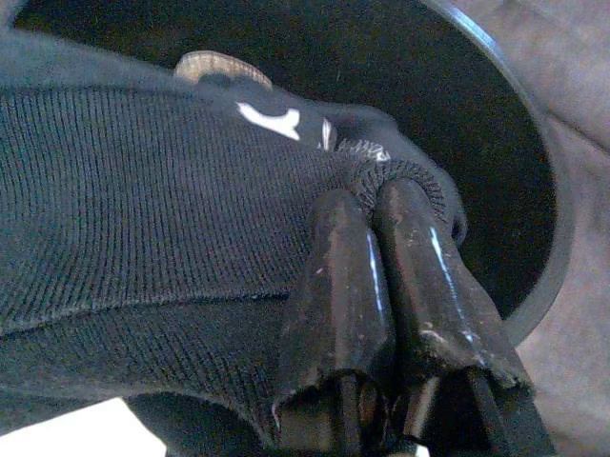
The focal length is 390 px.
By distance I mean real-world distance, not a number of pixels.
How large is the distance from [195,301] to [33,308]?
0.111ft

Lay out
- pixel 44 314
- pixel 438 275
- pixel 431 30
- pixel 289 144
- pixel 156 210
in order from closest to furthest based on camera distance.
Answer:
pixel 438 275 → pixel 44 314 → pixel 156 210 → pixel 289 144 → pixel 431 30

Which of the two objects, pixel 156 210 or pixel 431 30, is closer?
pixel 156 210

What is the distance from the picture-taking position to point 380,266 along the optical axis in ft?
0.216

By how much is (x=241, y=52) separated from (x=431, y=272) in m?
0.311

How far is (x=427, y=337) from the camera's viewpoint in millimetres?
56

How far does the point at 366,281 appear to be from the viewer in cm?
6.1

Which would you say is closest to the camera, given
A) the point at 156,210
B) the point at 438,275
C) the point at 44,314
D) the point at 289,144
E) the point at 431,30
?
the point at 438,275

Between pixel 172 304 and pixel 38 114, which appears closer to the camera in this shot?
pixel 172 304

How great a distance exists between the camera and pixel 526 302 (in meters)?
0.168

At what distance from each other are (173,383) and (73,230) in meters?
0.049

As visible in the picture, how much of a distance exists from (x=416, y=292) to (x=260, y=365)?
35mm

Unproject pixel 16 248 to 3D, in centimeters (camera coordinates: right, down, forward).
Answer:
(-7.0, 0.6, 9.3)

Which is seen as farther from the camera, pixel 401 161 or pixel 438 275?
pixel 401 161

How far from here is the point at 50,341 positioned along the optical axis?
3.19 inches

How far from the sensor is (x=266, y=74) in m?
0.338

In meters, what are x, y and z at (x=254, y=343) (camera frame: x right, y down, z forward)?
(-0.011, 0.025, 0.081)

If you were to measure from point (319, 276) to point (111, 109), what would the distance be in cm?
9.0

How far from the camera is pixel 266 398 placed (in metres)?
0.071

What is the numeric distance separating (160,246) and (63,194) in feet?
0.104

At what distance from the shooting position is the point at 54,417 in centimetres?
9.4

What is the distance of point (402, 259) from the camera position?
65 millimetres

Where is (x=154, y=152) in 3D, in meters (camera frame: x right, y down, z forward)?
(-0.044, -0.021, 0.114)
